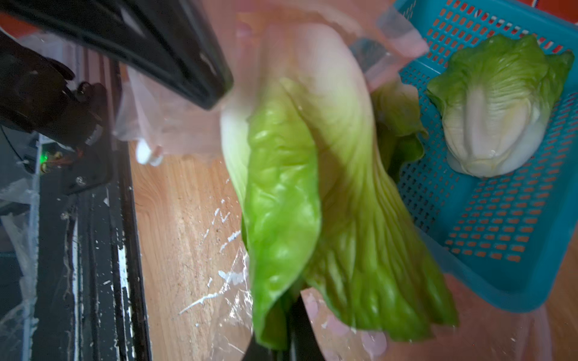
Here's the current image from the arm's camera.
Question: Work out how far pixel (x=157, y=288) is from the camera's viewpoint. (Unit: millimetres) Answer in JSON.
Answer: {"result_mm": 266}

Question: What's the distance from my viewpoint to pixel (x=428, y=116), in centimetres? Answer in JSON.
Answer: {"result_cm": 33.7}

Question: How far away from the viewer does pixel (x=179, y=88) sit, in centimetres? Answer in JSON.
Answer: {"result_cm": 7.1}

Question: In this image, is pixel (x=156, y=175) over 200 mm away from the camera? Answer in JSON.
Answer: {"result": true}

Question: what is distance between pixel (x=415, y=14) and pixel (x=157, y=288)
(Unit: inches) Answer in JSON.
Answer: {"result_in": 21.3}

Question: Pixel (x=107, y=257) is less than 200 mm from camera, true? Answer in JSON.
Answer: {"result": false}

